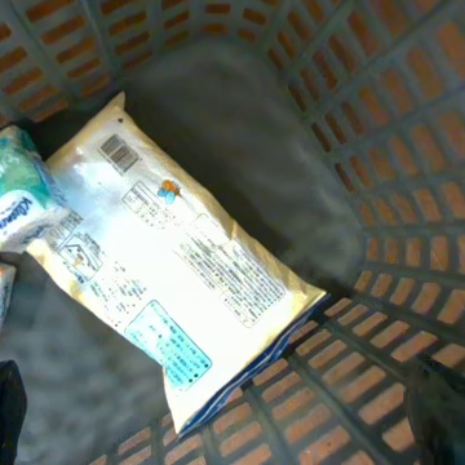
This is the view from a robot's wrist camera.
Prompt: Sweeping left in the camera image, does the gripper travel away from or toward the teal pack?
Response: toward

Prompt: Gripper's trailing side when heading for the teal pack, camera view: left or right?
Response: right

